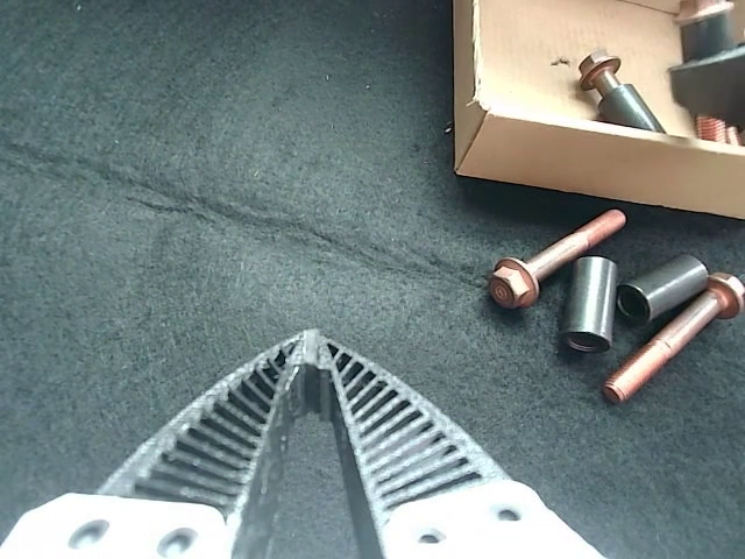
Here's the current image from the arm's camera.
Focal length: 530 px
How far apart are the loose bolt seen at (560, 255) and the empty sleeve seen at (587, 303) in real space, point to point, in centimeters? Estimated: 2.3 centimeters.
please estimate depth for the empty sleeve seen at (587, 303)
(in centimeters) Looks like 20.9 centimeters.
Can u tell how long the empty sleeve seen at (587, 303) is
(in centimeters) close to 4.0 centimeters
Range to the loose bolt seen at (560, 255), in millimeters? I'd say 219 millimeters.
